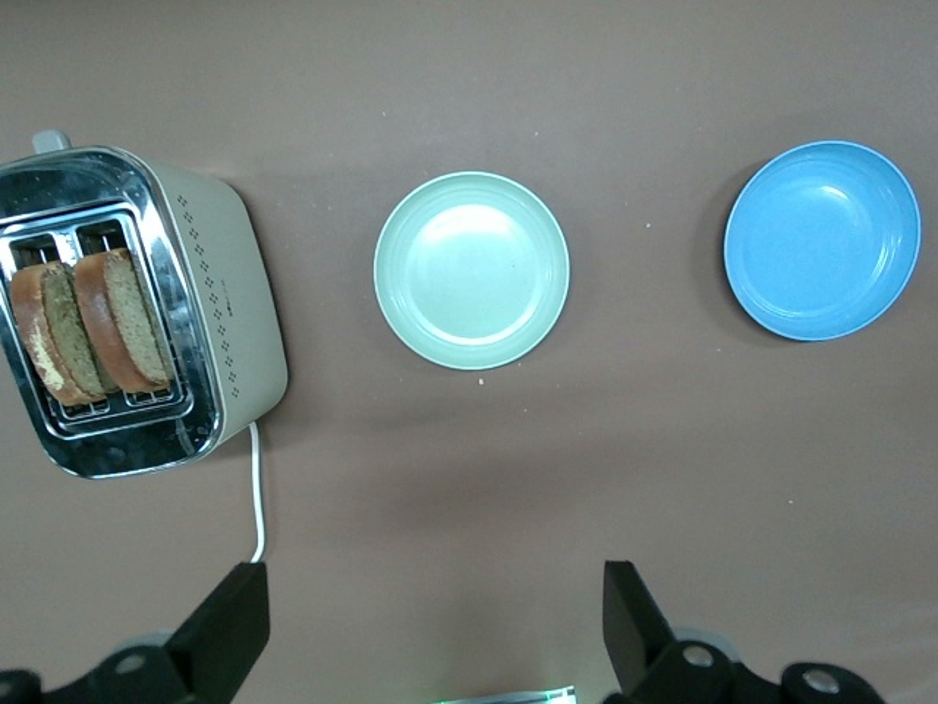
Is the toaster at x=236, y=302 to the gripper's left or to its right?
Left, no doubt.
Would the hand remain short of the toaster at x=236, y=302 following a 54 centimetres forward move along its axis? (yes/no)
No.
